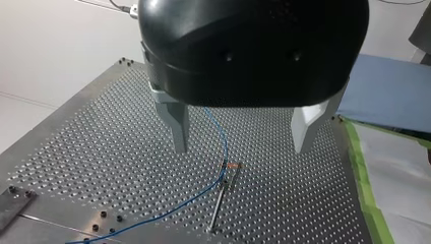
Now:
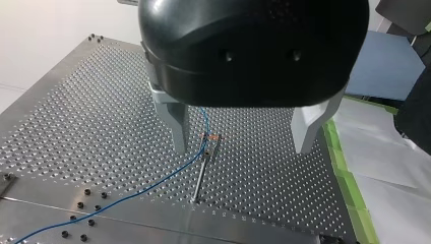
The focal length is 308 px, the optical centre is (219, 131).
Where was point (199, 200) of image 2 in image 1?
[216, 230]
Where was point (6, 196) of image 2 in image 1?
[24, 213]
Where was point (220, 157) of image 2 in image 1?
[239, 184]
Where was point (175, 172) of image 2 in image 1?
[192, 198]
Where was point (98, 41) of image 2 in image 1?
[128, 64]
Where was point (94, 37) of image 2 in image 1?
[124, 60]
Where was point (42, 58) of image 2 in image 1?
[76, 79]
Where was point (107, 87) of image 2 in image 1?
[132, 110]
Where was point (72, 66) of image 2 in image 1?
[101, 88]
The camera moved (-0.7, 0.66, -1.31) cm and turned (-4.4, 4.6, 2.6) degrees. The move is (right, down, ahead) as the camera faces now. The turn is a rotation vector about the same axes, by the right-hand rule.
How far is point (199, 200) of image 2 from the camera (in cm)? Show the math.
Same point in image 1: (216, 230)
Lens distortion: small
Without the rotation = (216, 230) rotated by (4.4, -4.6, -2.6) degrees = (195, 205)
Shift in y = 205 − 200 = 5 px, too small to triangulate
Estimated depth ≈ 61.2 cm
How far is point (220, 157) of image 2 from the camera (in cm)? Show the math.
Same point in image 1: (239, 184)
Lens distortion: small
Without the rotation = (239, 184) rotated by (4.4, -4.6, -2.6) degrees = (216, 159)
Shift in x = 216 − 220 = -4 px, too small to triangulate
Estimated depth ≈ 72.7 cm
